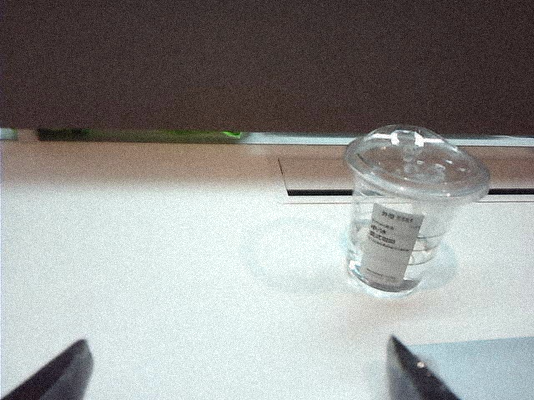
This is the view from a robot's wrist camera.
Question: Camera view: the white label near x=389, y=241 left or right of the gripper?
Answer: Right

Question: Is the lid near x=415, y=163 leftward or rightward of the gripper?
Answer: Right

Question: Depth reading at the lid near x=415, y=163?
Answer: 0.251 metres

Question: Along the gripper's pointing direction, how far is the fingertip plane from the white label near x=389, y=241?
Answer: 0.148 metres

